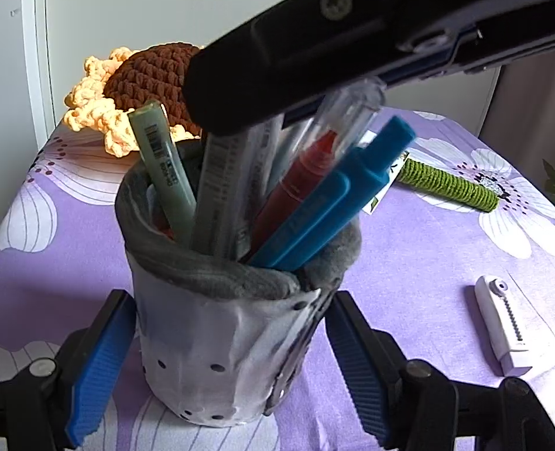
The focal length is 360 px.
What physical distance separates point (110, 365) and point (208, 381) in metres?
0.031

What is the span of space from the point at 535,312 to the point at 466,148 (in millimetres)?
300

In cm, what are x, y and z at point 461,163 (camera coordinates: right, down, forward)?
(23.3, -7.4, 40.5)

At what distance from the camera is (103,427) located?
0.120 m

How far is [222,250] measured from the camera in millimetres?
88

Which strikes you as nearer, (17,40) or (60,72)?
(17,40)

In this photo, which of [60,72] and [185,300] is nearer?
[185,300]

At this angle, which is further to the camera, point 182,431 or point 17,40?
point 17,40

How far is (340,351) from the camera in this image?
10.7 centimetres

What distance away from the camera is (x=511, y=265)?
0.261 metres

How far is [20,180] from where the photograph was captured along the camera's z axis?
55.7cm

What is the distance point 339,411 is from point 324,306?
0.270 ft

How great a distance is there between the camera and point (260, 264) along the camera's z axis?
84mm

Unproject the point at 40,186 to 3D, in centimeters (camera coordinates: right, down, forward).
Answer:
(-18.4, -2.9, 23.4)

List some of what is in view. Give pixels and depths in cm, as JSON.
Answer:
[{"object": "purple flowered tablecloth", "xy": [437, 245], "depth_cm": 26.6}, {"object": "grey fabric pen cup", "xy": [226, 333], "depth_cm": 8.6}]

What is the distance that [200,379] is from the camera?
4.07 inches

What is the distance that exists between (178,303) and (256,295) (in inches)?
0.74

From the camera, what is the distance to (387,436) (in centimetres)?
6.8
